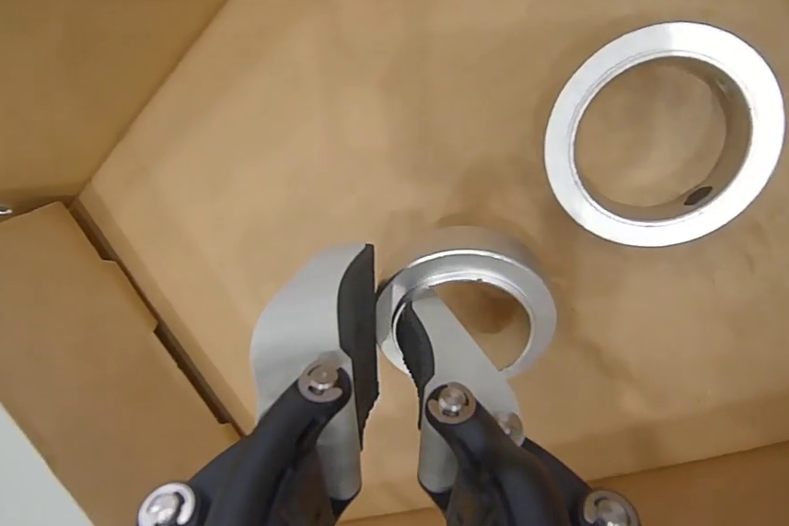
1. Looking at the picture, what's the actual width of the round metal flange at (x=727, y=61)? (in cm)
4.9 centimeters
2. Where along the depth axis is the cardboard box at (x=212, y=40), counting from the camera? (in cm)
14.8 centimeters
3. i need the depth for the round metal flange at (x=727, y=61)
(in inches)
3.5 inches
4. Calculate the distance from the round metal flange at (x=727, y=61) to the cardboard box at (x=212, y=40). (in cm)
15.0 centimeters
